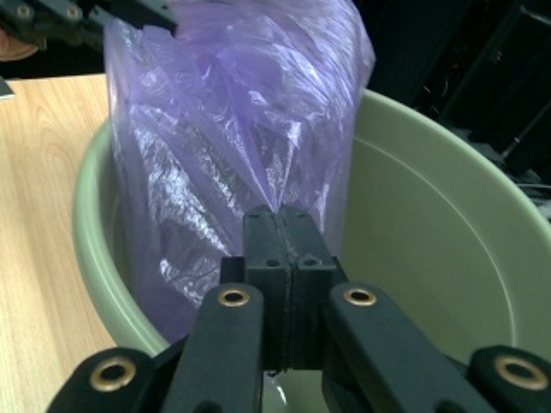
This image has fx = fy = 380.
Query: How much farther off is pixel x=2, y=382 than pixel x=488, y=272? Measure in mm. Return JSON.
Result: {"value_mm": 33}
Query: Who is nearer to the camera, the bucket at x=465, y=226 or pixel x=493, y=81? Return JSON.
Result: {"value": "bucket at x=465, y=226"}
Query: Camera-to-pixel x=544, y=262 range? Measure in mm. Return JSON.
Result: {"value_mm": 182}
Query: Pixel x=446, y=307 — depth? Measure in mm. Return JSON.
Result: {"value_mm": 232}
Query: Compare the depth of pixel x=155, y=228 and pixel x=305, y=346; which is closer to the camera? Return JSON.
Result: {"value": "pixel x=305, y=346"}
